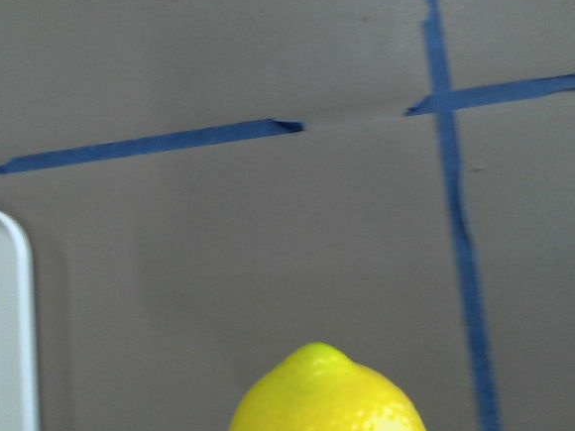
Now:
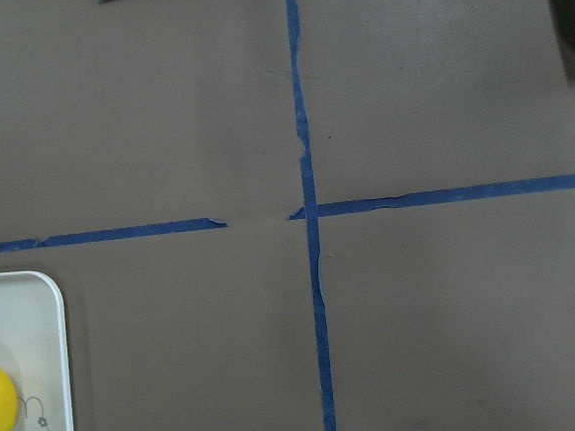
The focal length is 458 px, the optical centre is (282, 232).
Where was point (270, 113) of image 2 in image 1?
out of view
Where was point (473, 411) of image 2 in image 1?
out of view
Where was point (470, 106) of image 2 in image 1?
out of view
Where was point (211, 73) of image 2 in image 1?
out of view
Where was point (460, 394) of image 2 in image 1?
out of view
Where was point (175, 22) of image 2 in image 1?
out of view
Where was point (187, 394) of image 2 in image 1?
hidden
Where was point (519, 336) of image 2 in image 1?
out of view
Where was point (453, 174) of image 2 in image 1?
out of view
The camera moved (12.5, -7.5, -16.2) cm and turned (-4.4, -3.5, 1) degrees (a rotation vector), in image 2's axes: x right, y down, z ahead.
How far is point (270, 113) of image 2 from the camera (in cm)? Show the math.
In image 1: out of view, so can't triangulate
Depth by eye ≈ 38.1 cm
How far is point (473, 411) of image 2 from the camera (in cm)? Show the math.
In image 1: out of view, so can't triangulate
Depth by eye ≈ 34.3 cm
